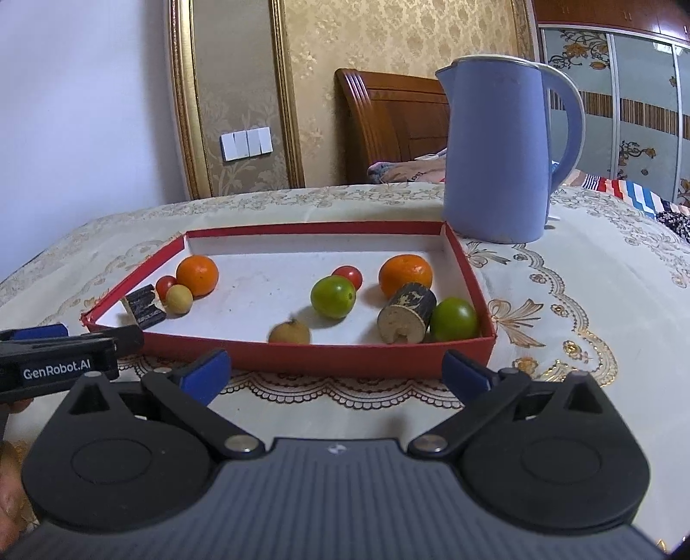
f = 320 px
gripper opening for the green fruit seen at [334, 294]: 0.034 m
